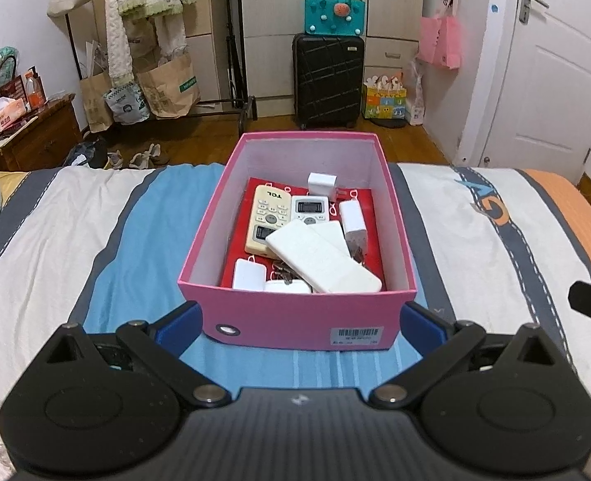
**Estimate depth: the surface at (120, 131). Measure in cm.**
171.4 cm

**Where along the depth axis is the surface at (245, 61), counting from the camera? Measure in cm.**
149.5 cm

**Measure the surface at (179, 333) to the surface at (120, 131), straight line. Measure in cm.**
209.0 cm

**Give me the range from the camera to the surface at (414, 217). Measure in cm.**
45.3 cm

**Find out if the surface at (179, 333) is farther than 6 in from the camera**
no

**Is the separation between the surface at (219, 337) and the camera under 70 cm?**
yes

